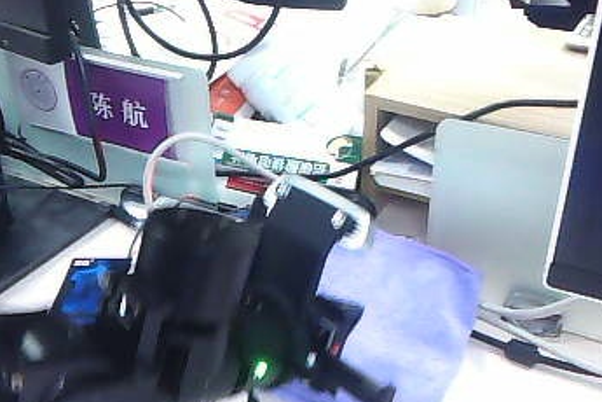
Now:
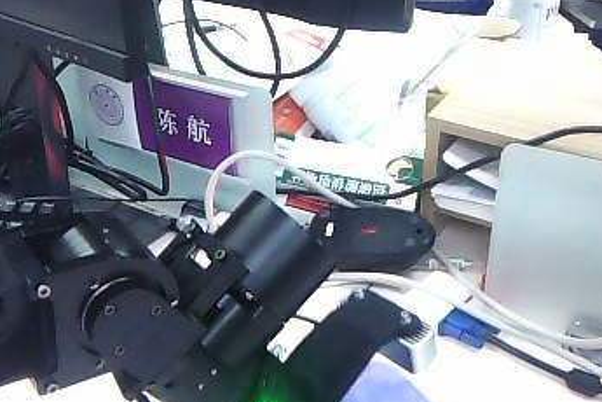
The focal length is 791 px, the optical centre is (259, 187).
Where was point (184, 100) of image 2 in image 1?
[118, 83]
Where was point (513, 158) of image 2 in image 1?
[449, 133]
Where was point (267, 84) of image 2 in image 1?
[204, 66]
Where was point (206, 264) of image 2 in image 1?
moved
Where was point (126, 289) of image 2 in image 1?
moved
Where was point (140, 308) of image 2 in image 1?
moved
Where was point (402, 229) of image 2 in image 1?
hidden
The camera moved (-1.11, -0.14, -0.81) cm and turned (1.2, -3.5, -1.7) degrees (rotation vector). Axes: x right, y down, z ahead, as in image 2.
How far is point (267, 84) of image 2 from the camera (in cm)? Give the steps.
Same point in image 1: (204, 66)
Lens distortion: small
Without the rotation = (204, 66) rotated by (-1.2, 3.5, 1.7) degrees = (256, 82)
Disparity in x = 256 - 267 = -11 px
Pixels from centre = 256 - 259 = -3 px
Depth = (focal length × move right - pixels from centre × move ahead) / disparity = (791 × (-1.11) - (-3) × (-0.81)) / (-11) = (-878.01 - 2.43) / (-11) = -880.44 / (-11) = 80.0 cm
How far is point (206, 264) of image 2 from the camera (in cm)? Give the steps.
Same point in image 1: it moved, so can't triangulate
Estimated depth ≈ 39.5 cm
